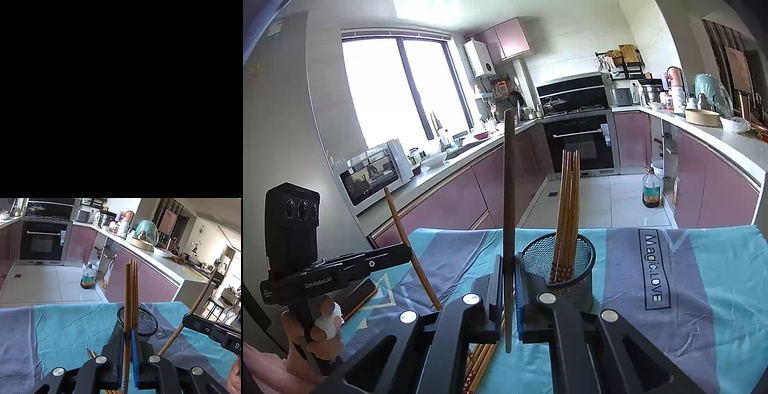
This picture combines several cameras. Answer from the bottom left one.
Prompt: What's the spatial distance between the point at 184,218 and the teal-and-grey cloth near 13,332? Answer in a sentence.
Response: A straight line from the point at 184,218 to the teal-and-grey cloth near 13,332 would be 4.55 metres long.

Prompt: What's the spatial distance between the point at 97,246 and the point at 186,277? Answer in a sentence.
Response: A straight line from the point at 97,246 to the point at 186,277 would be 1.49 metres long.

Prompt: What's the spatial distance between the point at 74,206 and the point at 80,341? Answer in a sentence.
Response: A straight line from the point at 74,206 to the point at 80,341 would be 2.58 metres long.

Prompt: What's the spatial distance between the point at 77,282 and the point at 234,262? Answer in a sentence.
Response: A straight line from the point at 77,282 to the point at 234,262 would be 6.26 metres long.

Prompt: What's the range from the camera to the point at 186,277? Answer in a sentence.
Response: The point at 186,277 appears at a camera distance of 0.80 metres.

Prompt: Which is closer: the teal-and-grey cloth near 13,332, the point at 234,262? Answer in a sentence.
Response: For the teal-and-grey cloth near 13,332 versus the point at 234,262, closer to the camera is the teal-and-grey cloth near 13,332.

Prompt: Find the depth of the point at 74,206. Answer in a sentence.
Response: The camera is separated from the point at 74,206 by 2.05 metres.

